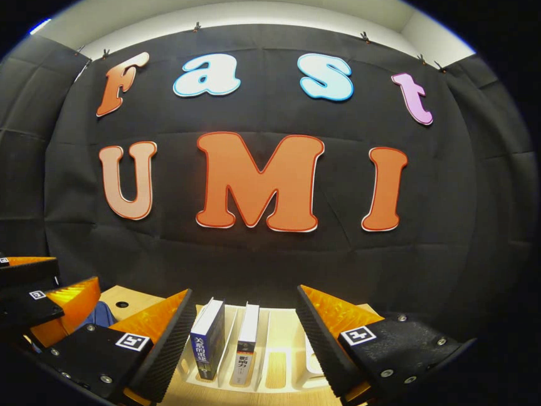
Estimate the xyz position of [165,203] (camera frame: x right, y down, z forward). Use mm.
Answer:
(-323, 3, 562)

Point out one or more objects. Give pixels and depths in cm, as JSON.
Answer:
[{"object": "white slotted bookshelf", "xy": [274, 347], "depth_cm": 41.4}, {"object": "blue-spined book", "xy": [208, 341], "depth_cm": 27.0}, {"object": "schoolbag", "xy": [103, 315], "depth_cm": 31.0}, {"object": "pale book", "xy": [246, 344], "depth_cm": 25.2}]

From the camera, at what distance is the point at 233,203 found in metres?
0.56

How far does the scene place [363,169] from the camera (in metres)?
0.55

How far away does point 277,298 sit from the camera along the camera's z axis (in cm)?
62.6

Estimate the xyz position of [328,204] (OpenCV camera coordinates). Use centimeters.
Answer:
(16.9, 0.6, 56.3)

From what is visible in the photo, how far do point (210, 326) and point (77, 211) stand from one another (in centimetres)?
74.6

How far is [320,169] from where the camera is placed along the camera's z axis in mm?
548

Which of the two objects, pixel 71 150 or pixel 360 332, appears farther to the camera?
pixel 71 150

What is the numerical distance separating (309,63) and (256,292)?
0.90 meters

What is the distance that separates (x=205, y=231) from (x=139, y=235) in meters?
0.26

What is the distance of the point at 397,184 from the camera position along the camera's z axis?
22.03 inches

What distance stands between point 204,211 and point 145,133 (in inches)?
14.20

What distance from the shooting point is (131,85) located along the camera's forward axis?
0.50 meters

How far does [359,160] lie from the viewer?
548 millimetres

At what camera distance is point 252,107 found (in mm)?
529

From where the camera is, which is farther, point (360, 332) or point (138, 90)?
point (138, 90)
